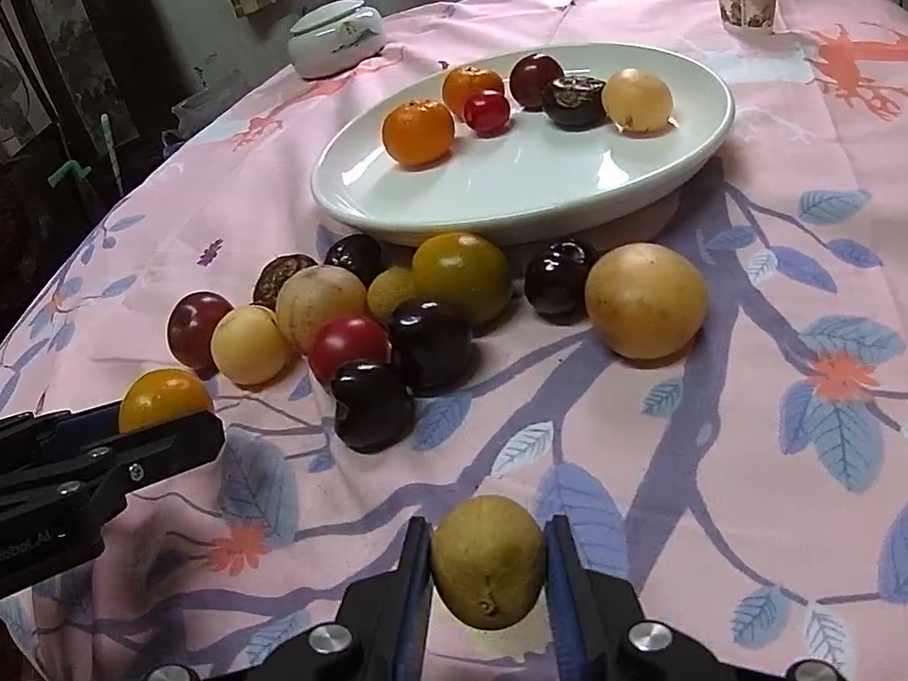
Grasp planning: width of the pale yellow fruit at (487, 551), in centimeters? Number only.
2.2
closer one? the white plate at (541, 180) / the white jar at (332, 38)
white plate
